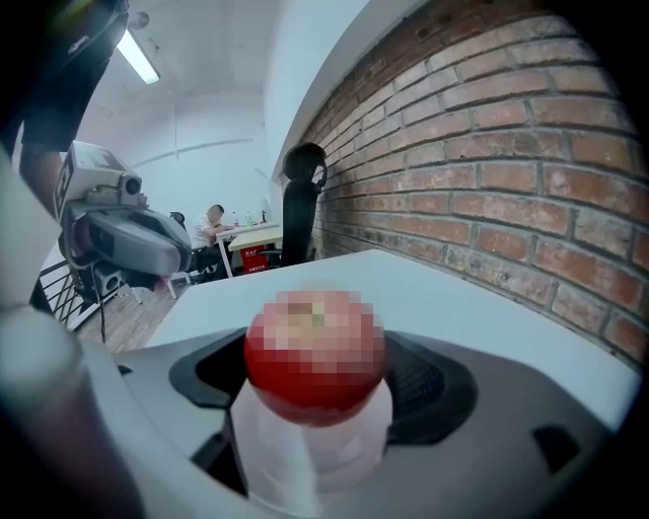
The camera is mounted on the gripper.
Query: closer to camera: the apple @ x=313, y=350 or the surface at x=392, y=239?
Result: The apple @ x=313, y=350
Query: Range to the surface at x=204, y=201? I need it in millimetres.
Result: ~1883 mm
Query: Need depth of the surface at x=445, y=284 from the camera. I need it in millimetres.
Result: ~274 mm
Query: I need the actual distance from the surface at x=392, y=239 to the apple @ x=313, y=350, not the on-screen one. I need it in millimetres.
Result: ~479 mm
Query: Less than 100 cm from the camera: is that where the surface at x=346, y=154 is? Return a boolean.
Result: True
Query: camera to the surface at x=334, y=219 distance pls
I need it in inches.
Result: ~32.7 in
